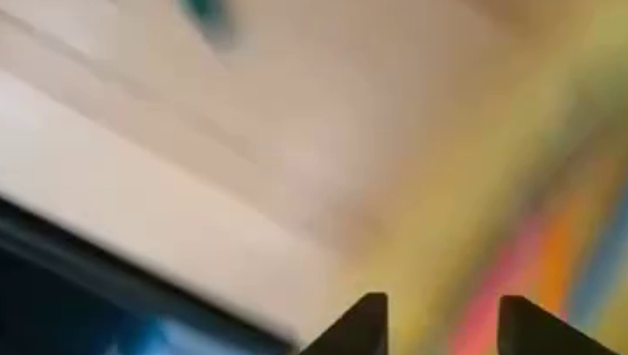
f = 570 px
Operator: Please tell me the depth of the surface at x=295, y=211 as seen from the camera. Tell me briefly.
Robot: About 8.1 in.
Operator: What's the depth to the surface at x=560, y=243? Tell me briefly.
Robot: Its depth is about 6.9 in.
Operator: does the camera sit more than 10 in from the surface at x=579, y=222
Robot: no
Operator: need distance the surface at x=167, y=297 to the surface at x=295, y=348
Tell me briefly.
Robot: Somewhere around 2.5 in.
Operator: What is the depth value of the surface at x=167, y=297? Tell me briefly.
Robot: The surface at x=167, y=297 sits about 10.3 in away.
